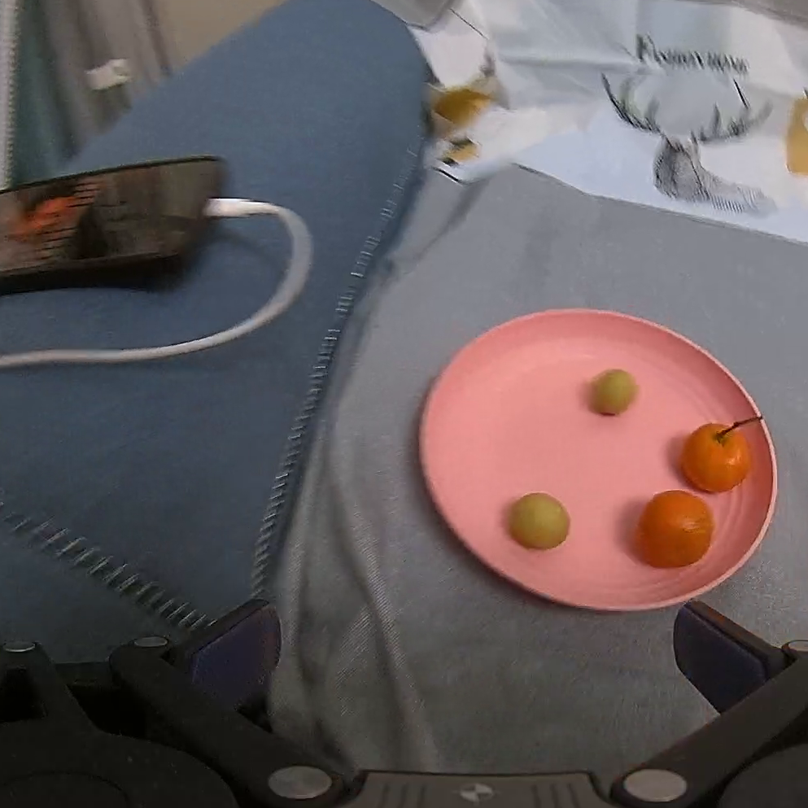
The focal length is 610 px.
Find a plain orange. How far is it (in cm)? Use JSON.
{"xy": [674, 529], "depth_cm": 29.4}
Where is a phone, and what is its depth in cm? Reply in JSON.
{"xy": [83, 217], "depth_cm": 21.0}
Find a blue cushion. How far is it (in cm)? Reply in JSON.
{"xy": [91, 421], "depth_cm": 18.3}
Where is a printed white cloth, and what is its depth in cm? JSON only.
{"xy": [742, 152], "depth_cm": 54.0}
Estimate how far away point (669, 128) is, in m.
0.550
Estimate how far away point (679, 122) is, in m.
0.547
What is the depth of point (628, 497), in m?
0.329
